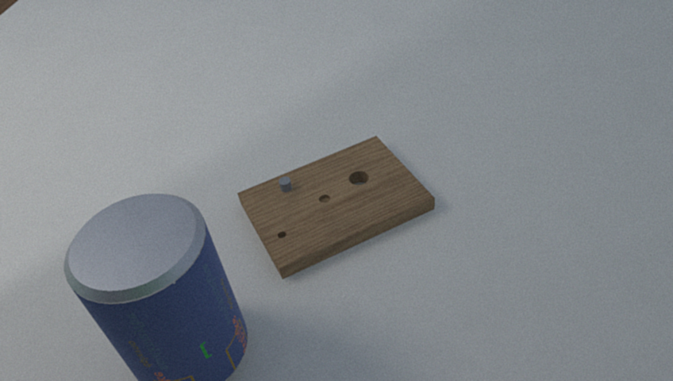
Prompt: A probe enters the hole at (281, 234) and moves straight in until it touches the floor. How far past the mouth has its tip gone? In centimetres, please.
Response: 0.5 cm

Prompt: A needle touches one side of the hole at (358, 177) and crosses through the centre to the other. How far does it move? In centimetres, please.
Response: 1.6 cm

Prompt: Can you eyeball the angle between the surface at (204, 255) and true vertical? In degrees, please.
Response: 0°

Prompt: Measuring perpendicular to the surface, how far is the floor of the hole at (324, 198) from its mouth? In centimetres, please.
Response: 0.4 cm

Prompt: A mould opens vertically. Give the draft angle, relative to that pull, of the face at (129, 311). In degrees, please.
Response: 0°

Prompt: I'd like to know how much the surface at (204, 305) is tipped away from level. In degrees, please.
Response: 90°

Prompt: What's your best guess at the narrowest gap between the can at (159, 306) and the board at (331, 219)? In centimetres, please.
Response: 3.9 cm

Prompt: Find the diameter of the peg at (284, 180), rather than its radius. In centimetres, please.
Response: 0.9 cm

